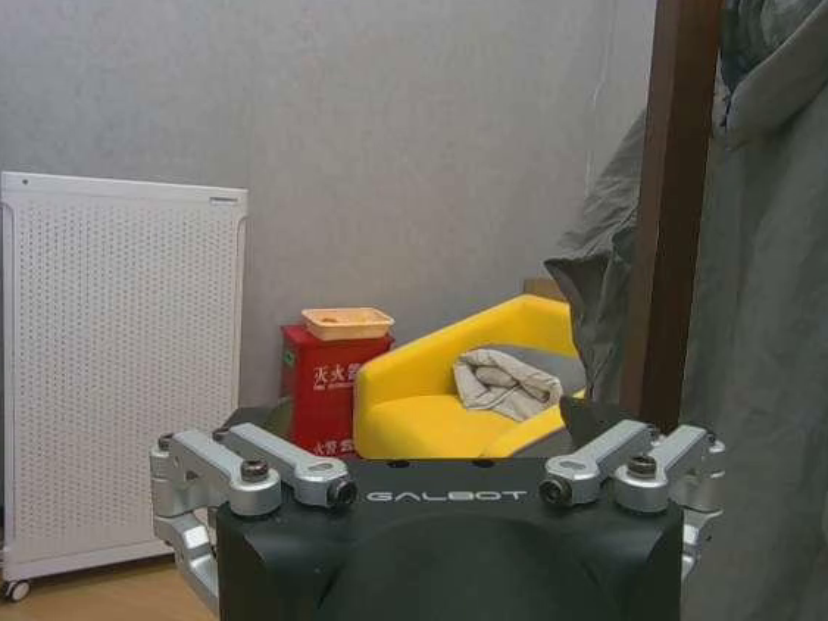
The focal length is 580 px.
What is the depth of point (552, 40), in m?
2.106
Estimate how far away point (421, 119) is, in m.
1.909
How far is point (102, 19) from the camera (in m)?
1.443
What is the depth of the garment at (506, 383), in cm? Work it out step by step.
Real span ≈ 14.7 cm
Edge pixels: (500, 413), (513, 357)
Span in the image = √((513 − 500)² + (413 − 357)²) = 57 px
Distance = focal length × real span / span in the image = 580 × 14.7 / 57 = 149.6 cm
